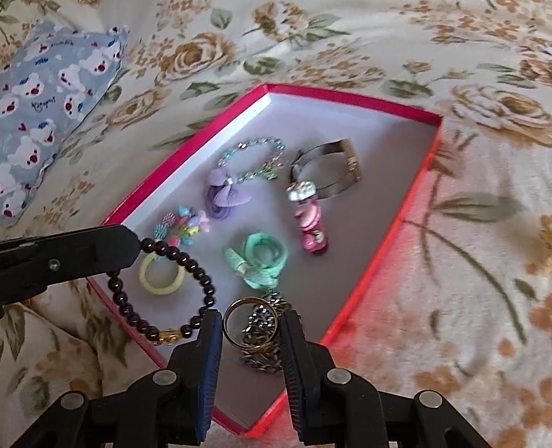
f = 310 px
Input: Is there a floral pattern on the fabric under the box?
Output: Yes, the fabric has a floral pattern.
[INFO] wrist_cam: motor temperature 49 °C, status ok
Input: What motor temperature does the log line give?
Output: 49 °C
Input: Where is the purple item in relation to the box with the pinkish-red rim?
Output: The purple item is inside the box.
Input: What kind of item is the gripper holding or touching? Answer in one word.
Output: Bracelet
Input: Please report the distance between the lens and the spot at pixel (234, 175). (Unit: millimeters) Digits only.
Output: 285
